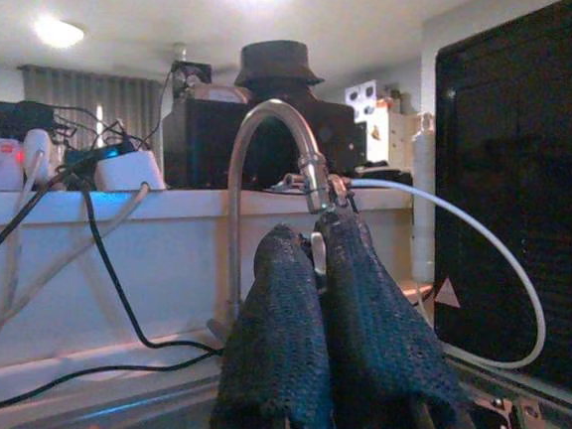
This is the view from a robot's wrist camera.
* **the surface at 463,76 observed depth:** 0.54 m
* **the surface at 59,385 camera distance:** 0.46 m
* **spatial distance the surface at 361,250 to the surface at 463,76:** 0.55 m
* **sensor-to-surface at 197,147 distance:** 0.62 m
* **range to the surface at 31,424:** 0.40 m
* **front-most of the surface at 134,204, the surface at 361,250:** the surface at 361,250
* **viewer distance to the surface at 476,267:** 0.55 m
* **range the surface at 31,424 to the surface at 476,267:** 0.56 m
